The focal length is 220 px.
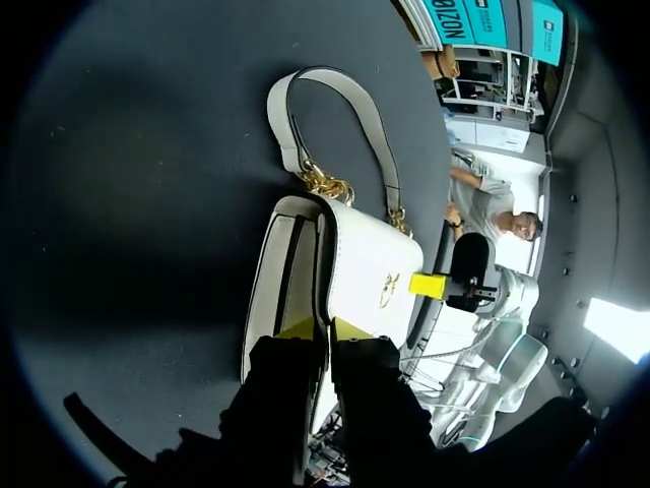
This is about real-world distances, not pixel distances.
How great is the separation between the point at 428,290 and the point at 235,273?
0.203 meters

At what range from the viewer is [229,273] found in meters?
0.106

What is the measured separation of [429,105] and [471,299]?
36.9 centimetres

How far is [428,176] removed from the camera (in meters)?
0.377

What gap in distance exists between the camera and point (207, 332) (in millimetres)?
99

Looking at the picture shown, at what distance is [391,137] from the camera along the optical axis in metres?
0.218

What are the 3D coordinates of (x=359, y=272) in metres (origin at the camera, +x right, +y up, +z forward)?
(0.020, -0.017, 0.121)

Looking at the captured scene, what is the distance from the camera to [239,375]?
12.2cm

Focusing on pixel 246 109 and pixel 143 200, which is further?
pixel 246 109

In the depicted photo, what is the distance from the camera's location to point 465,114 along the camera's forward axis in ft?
8.789

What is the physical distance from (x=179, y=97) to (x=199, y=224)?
61mm

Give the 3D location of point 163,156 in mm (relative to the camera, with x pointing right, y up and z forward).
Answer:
(-67, 36, 66)

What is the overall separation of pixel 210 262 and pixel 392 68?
11.24 inches

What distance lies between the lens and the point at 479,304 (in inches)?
9.12

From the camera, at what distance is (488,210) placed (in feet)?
3.747

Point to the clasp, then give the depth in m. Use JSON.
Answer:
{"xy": [386, 290], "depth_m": 0.161}

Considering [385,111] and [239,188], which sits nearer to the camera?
[239,188]
